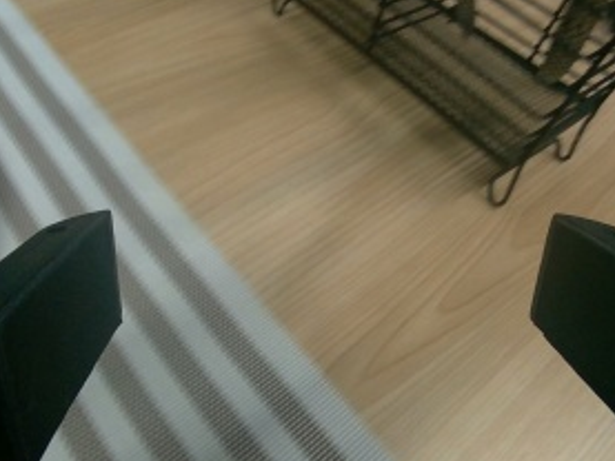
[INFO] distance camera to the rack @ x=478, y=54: 13 inches.
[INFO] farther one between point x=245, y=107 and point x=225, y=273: Point x=245, y=107.
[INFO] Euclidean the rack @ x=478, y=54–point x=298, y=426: 11 inches.
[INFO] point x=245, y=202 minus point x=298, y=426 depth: 2 inches.
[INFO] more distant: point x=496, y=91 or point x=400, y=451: Point x=496, y=91.
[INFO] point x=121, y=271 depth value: 9 inches.
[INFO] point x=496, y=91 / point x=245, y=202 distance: 7 inches.
